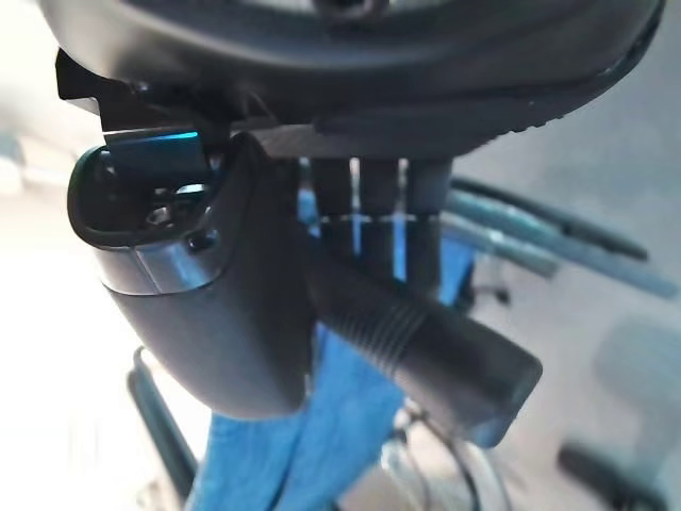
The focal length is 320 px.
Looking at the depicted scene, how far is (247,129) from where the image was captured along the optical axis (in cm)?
6.3

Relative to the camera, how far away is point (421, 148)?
0.078m

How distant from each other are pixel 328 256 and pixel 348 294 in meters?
0.017

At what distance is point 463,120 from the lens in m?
0.063

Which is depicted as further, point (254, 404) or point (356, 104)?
point (254, 404)

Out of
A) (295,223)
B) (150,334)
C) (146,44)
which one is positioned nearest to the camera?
(146,44)

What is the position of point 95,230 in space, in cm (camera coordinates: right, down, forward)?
(-3.9, -0.6, 5.2)

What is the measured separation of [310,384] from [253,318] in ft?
0.139

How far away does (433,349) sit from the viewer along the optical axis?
0.090 metres

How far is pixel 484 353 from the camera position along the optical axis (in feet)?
0.286

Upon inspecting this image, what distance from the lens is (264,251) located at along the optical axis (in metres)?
0.068

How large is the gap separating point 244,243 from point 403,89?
0.126 feet

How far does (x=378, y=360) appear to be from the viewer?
0.098 metres

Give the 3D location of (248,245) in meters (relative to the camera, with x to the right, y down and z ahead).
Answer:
(-0.018, -0.004, 0.062)

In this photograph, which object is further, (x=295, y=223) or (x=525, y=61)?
(x=295, y=223)

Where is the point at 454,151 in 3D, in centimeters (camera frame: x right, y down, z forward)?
(3.0, -3.0, 8.3)

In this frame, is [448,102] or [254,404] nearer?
[448,102]

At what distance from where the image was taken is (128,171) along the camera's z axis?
0.055 metres

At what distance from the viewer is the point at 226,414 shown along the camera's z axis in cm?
8.4

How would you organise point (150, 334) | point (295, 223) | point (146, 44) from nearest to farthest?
point (146, 44) → point (150, 334) → point (295, 223)

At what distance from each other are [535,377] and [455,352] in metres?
0.022

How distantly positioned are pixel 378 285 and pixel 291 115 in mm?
58

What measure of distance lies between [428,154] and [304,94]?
44 millimetres
